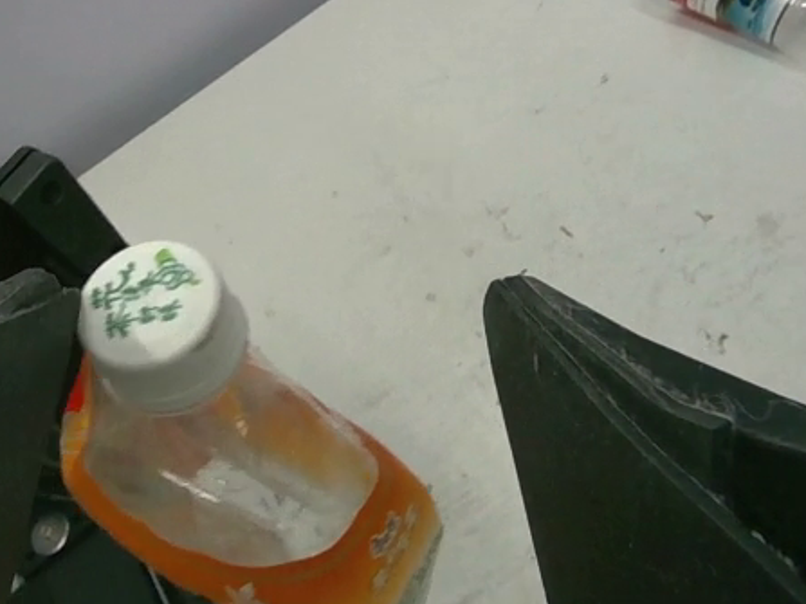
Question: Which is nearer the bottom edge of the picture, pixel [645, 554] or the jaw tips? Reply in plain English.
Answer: Pixel [645, 554] is closer to the bottom edge than the jaw tips.

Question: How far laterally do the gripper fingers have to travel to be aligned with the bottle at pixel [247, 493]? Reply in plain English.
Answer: For the bottle at pixel [247, 493]: 0.6 cm to the left.

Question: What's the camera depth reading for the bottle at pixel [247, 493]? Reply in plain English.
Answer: 16.1 cm.

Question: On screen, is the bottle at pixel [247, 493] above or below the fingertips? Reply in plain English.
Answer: In the photo, the bottle at pixel [247, 493] is below the fingertips.

